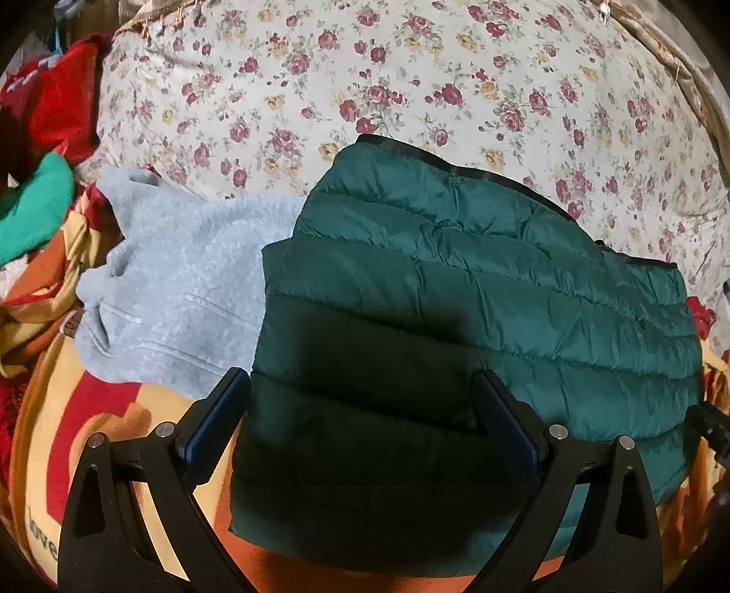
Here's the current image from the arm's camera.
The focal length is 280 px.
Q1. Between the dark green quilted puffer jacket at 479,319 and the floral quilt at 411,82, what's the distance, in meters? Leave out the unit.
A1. 0.261

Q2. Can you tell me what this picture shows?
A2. A robot's gripper fingers reach toward a dark green quilted item lying on colourful bedding, with a grey garment and a floral-patterned cloth behind it.

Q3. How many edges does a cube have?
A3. A cube has twelve edges.

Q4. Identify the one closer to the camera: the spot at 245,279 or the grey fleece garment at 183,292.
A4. grey fleece garment at 183,292

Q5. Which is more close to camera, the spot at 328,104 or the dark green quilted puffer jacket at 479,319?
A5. dark green quilted puffer jacket at 479,319

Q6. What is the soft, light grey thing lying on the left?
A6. It looks like a grey fleece garment.

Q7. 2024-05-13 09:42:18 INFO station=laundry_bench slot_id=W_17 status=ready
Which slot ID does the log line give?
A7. The slot ID in the log line is W_17.

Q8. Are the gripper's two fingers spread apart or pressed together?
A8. Spread apart

